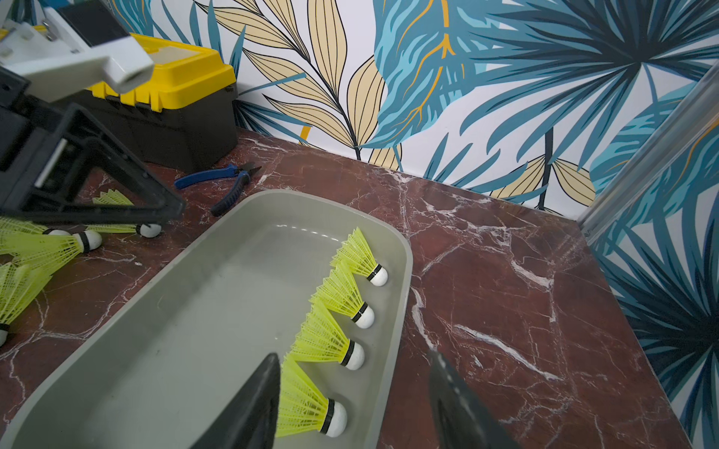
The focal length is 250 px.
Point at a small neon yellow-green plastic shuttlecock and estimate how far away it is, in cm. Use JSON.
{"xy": [338, 292], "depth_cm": 29.9}
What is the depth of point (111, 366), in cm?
23.6
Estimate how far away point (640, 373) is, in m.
0.320
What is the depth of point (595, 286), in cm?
41.3
